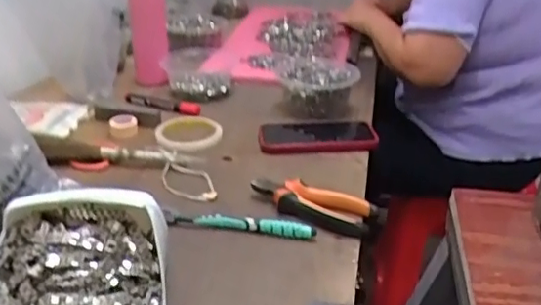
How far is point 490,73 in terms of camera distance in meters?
1.18

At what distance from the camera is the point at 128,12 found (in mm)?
977

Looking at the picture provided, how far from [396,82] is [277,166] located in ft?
2.14

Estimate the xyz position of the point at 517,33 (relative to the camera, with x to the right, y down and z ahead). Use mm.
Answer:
(494, -238, 1155)

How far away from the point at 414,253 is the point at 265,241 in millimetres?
923

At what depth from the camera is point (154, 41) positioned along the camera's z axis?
990 mm

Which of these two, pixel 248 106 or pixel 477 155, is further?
pixel 477 155

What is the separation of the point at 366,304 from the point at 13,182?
1.20m

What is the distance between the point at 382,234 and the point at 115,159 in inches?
33.75

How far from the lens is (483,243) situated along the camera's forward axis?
0.68 meters

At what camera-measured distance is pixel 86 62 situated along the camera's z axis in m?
0.95

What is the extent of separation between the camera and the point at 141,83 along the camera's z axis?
3.428 ft

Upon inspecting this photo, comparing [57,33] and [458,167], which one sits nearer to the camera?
[57,33]

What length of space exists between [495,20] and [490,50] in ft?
0.29

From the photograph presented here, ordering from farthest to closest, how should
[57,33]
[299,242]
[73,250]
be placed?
[57,33] → [299,242] → [73,250]

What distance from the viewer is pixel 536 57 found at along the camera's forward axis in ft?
3.85

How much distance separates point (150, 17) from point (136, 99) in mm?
143

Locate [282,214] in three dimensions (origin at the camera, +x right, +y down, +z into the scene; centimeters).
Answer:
(1.4, 7.2, 66.5)

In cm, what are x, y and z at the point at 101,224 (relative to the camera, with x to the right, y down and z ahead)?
(-16.0, 6.8, 54.4)

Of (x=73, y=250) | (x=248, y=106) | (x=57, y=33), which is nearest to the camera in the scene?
(x=73, y=250)

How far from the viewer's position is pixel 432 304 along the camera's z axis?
829mm

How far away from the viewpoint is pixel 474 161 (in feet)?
4.06

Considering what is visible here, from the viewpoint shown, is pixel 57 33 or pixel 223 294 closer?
pixel 223 294
